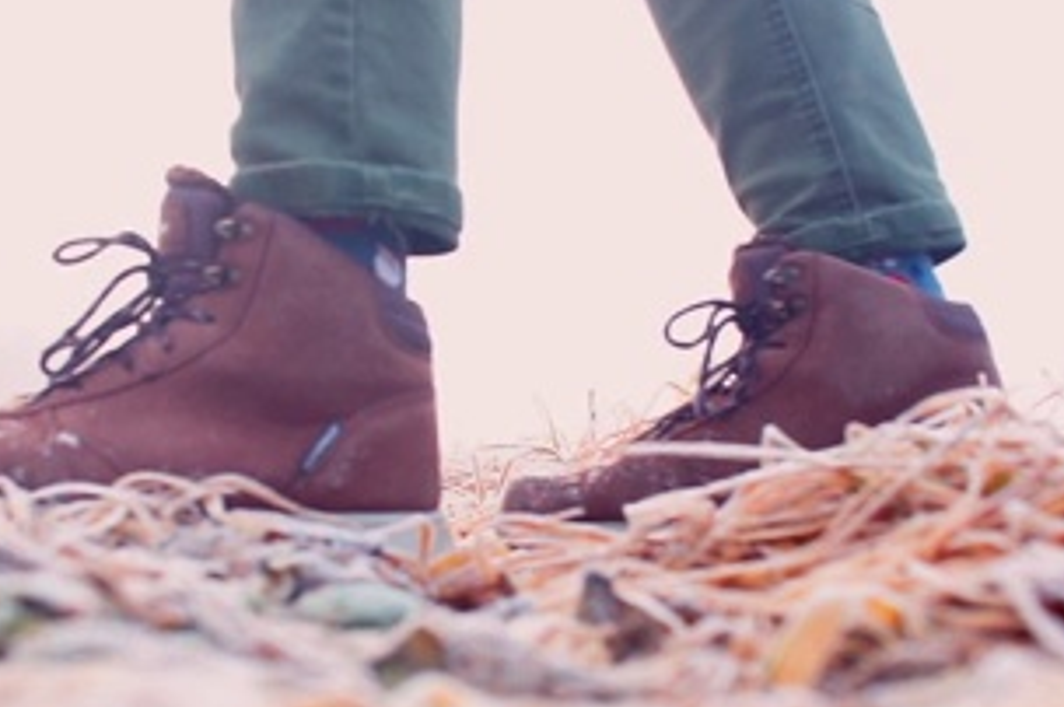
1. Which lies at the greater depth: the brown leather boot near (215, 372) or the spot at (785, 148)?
the spot at (785, 148)
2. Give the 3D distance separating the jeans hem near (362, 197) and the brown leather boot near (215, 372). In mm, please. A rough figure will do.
roughly 111 mm
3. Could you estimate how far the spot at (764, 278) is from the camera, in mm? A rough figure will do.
roughly 770 mm
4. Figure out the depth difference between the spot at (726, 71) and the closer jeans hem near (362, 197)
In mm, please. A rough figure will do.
roughly 118 mm
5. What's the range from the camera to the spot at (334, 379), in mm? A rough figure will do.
roughly 697 mm
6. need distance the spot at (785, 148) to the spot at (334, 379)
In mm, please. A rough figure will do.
roughly 298 mm
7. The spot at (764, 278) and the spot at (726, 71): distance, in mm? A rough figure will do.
roughly 133 mm
